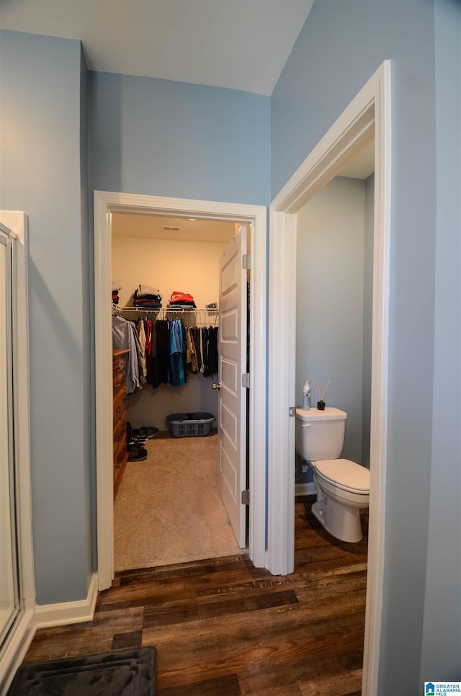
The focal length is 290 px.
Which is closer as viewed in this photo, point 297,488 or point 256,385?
point 256,385

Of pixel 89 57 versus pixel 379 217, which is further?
pixel 89 57

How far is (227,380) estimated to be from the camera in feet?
7.32

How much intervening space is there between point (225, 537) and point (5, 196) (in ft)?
7.50

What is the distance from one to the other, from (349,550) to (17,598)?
1835mm

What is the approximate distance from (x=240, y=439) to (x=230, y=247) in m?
1.30

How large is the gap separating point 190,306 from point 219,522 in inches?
106

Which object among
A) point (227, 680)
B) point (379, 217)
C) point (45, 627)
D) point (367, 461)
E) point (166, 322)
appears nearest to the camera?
point (379, 217)

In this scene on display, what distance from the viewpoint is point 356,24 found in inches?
36.8

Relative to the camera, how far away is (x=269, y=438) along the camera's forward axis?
5.55 ft

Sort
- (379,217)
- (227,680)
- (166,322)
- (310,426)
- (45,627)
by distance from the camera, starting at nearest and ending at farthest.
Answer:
(379,217), (227,680), (45,627), (310,426), (166,322)

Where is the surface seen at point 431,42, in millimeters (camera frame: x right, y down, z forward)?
(457, -696, 670)

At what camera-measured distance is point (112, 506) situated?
1.59m

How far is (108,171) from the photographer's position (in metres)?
1.54

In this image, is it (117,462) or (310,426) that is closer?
(310,426)

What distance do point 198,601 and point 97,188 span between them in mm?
2188

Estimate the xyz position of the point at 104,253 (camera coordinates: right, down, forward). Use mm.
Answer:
(-661, -498, 1547)

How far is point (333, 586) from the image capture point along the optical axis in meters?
1.61

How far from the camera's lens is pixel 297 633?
4.37ft

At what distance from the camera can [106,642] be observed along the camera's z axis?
1293 millimetres

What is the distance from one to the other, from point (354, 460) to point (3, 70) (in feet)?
10.7

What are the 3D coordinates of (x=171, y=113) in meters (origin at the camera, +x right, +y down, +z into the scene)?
(-0.32, -1.27, 1.60)

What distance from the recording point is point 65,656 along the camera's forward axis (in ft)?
4.03
